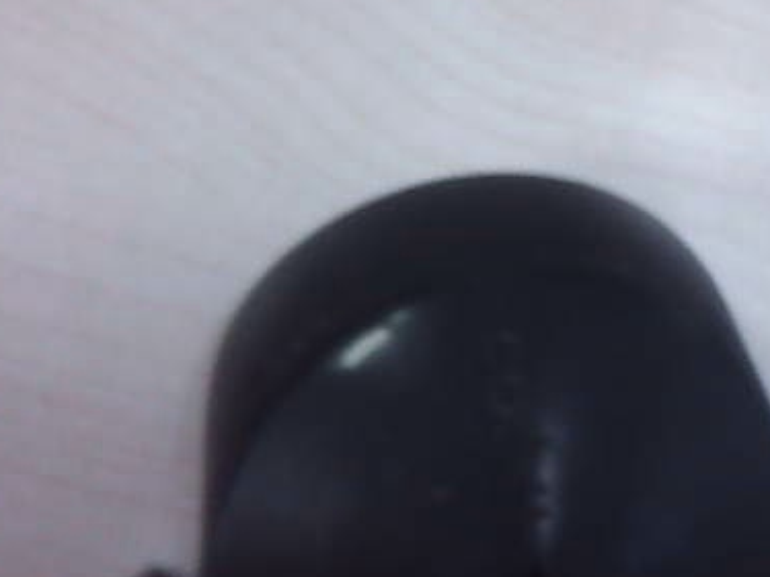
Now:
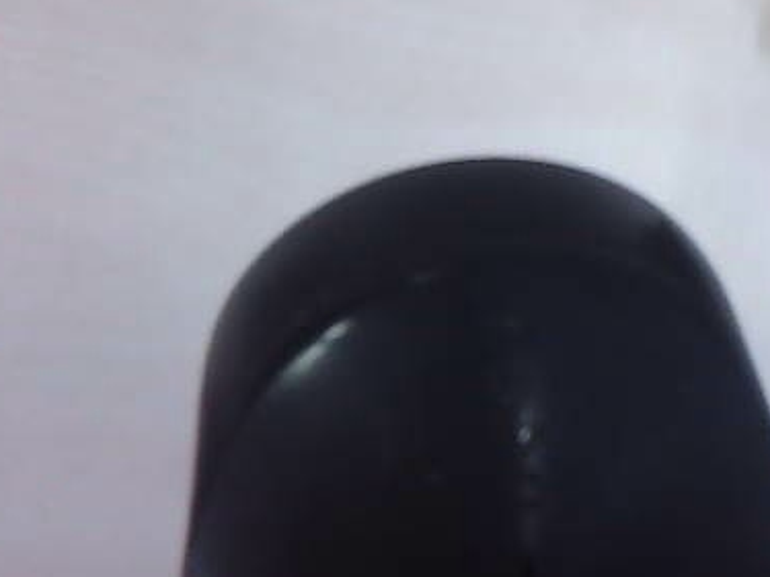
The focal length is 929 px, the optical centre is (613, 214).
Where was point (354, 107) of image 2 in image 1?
[515, 20]
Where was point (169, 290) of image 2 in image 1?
[207, 212]
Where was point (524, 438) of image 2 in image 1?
moved
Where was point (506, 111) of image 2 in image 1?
[710, 71]
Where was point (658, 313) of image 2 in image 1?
on the gripper
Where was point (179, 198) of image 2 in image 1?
[252, 87]
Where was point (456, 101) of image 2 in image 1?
[650, 43]
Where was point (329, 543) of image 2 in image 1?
on the gripper
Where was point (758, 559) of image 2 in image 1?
on the gripper
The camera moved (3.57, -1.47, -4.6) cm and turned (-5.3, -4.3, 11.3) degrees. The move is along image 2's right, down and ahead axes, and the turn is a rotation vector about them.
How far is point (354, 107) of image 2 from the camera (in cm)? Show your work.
Same point in image 1: (515, 20)
Lens distortion: small
Corrected for the turn = (515, 20) rotated by (5.3, 4.3, -11.3) degrees = (538, -53)
Parallax in x = 538 − 354 = 184 px
Pixels from centre = 538 − 613 = -75 px
Depth = (focal length × move right − pixels from centre × move ahead) ÷ parallax = (929 × 3.57 − (-75) × (-4.6)) ÷ 184 = (3316.53 − 345) ÷ 184 = 2971.53 ÷ 184 = 16.1 cm
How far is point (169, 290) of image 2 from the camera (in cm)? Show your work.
Same point in image 1: (207, 212)
Lens distortion: small
Corrected for the turn = (207, 212) rotated by (5.3, 4.3, -11.3) degrees = (286, 198)
Parallax in x = 286 − 169 = 117 px
Pixels from centre = 286 − 613 = -327 px
Depth = (focal length × move right − pixels from centre × move ahead) ÷ parallax = (929 × 3.57 − (-327) × (-4.6)) ÷ 117 = (3316.53 − 1504.2) ÷ 117 = 1812.33 ÷ 117 = 15.5 cm
